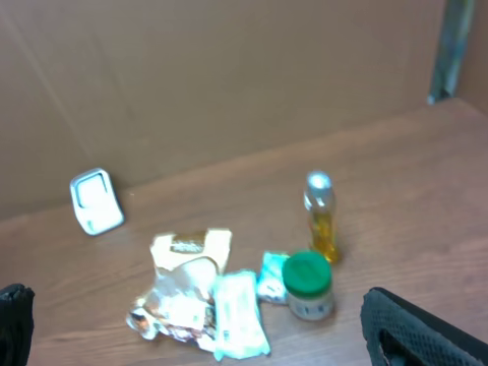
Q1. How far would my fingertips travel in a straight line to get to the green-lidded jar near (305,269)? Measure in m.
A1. 0.388

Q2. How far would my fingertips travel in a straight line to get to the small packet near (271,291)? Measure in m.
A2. 0.437

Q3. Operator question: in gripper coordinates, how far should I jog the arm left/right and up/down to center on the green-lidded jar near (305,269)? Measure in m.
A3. 0.135 right; 0.224 down

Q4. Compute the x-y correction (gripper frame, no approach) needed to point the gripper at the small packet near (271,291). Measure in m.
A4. 0.100 right; 0.287 down

